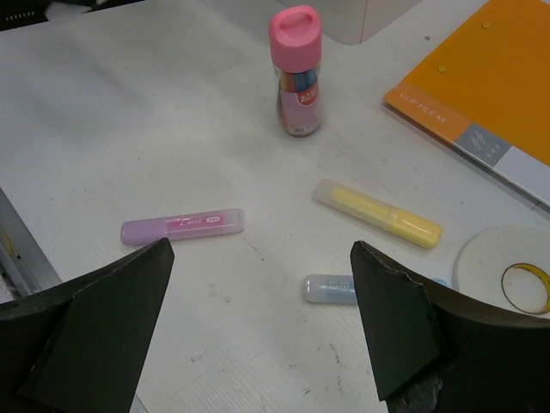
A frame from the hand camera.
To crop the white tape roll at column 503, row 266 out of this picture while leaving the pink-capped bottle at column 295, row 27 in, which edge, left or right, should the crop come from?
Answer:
Right.
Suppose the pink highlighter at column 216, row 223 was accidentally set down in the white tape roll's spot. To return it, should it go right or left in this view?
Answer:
Left.
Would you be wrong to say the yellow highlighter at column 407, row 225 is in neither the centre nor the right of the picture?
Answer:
Yes.
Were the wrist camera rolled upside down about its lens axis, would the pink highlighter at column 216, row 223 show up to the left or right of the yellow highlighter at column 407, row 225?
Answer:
Right.
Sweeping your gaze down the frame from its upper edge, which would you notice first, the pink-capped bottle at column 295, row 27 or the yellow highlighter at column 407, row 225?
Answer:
The pink-capped bottle.
